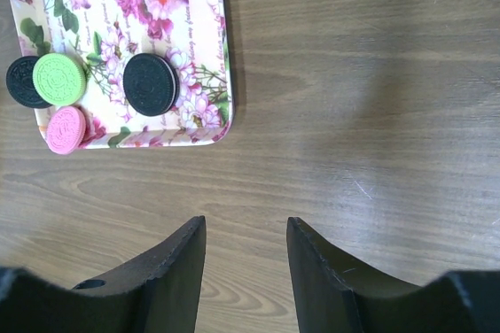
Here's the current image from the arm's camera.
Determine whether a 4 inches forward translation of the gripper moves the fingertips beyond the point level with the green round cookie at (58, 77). no
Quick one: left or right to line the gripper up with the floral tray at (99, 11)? left
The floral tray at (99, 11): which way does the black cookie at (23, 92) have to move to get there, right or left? right
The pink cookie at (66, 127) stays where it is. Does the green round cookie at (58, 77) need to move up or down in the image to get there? down
